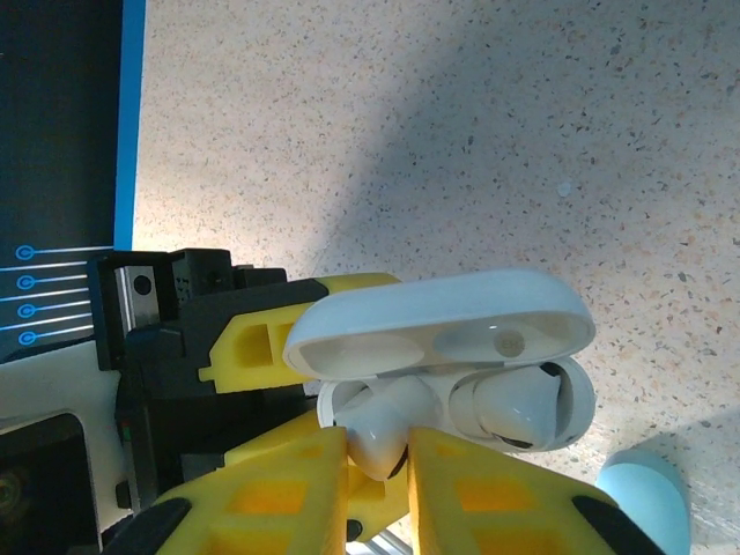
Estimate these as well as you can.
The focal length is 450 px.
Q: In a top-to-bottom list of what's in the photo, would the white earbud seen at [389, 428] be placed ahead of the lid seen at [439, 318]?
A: No.
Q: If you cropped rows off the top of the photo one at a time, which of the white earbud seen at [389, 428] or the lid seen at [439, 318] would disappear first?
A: The lid.
